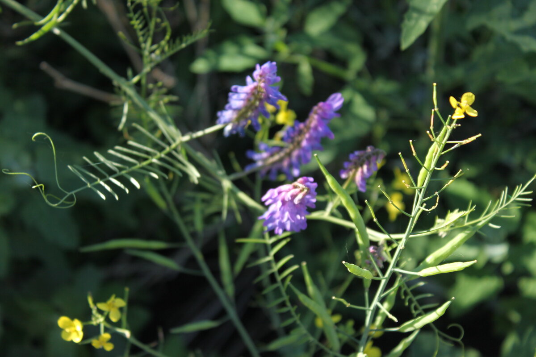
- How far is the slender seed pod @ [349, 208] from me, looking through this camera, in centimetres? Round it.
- Around 33 centimetres.
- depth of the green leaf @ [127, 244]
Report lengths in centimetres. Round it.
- Around 42 centimetres.
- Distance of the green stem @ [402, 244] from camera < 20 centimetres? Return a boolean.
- False
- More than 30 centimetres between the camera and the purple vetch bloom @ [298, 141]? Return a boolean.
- True
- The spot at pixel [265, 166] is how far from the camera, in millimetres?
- Around 416 millimetres.
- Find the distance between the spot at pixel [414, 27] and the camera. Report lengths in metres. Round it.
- Around 0.41 metres.
